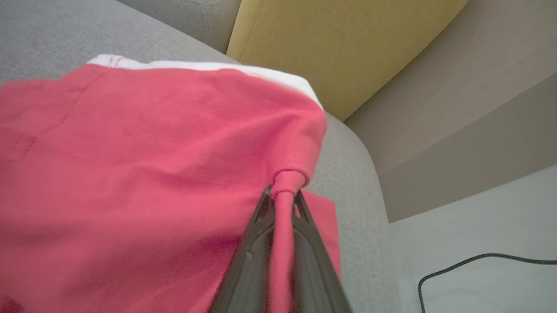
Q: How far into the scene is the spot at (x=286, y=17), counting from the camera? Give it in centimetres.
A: 32.5
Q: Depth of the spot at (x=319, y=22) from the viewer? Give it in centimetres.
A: 32.7
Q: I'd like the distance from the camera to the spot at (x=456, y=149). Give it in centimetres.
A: 33.4
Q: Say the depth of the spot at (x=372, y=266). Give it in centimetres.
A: 24.3
